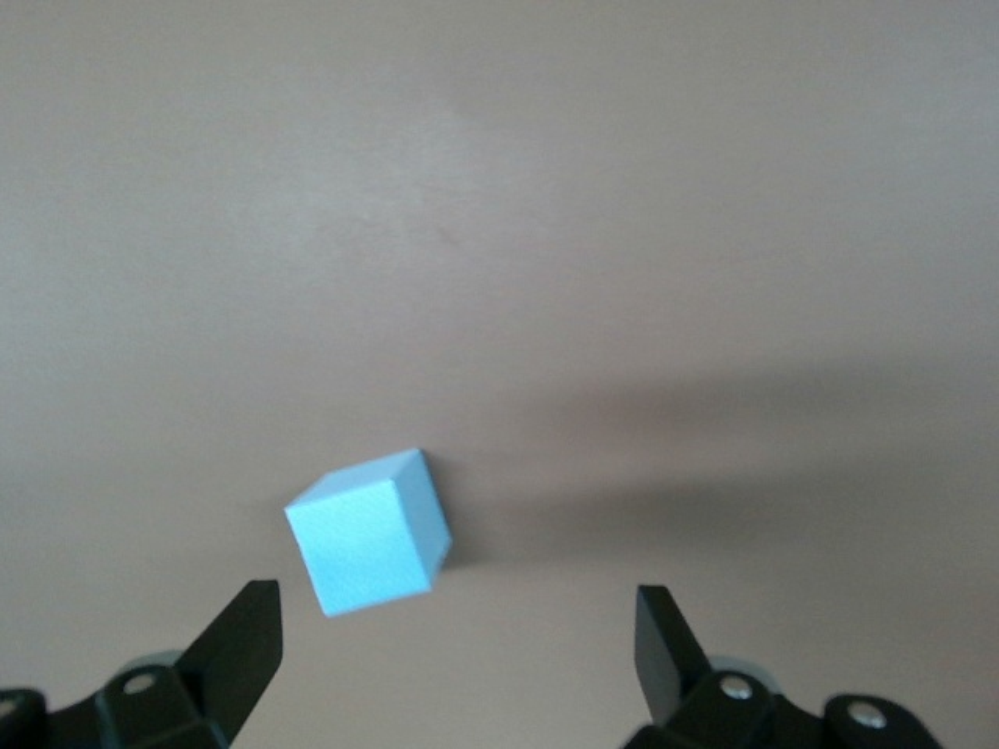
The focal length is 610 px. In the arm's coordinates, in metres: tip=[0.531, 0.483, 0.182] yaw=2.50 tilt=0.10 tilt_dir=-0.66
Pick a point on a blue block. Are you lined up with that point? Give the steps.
Blue block: at (369, 529)
Going straight down, the gripper lands at: (513, 443)
Offset right in the image ≈ -0.066 m
Offset up in the image ≈ -0.029 m
Image right, in the arm's axes = (cos(yaw), sin(yaw)) = (cos(2.50), sin(2.50)) = (-0.801, 0.598)
Image up, in the arm's axes = (-sin(yaw), cos(yaw)) = (-0.598, -0.801)
Move = offset right × image right + offset up × image up = -0.066 × (-0.801, 0.598) + (-0.029) × (-0.598, -0.801) = (0.070, -0.016) m
Goal = tip + move = (0.531, 0.483) + (0.070, -0.016) = (0.601, 0.467) m
Length of the move = √(0.070² + (-0.016)²) = 0.072 m
Lined up (within 0.02 m)? 0.072 ≥ 0.02, so no
